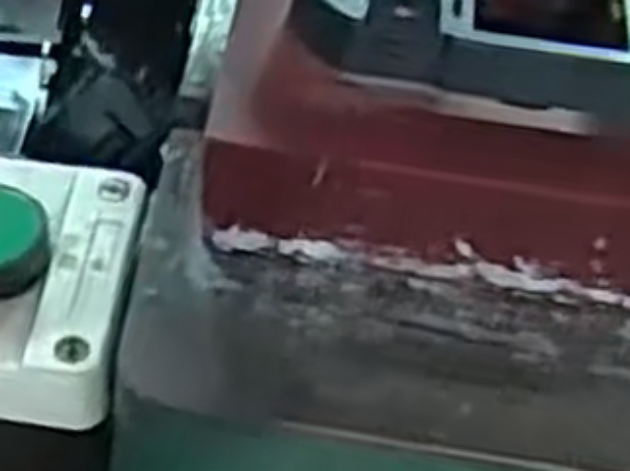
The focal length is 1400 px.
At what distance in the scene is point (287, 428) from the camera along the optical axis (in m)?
0.314

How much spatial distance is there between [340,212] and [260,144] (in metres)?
0.026

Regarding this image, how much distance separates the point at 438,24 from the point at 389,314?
0.068 m

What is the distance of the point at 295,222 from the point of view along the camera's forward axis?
1.074ft

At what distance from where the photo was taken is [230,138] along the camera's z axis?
12.43 inches

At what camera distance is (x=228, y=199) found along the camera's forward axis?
32.3 centimetres

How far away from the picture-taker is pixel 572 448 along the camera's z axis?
310 millimetres

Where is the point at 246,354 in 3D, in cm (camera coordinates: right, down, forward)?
(-1.6, 2.7, 31.9)

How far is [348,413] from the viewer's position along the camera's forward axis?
314 mm

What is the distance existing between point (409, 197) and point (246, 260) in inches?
1.69

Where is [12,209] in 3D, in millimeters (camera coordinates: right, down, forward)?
(-74, -6, 338)

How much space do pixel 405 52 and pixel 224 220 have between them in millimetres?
57

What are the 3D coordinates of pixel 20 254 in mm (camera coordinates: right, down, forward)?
(-71, 5, 335)

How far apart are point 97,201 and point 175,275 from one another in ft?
0.120

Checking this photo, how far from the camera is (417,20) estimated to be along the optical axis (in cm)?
31.5

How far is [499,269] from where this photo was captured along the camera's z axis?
33.5cm

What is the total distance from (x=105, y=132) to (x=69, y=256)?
2.35 inches

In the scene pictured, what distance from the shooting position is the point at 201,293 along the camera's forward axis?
0.330 meters
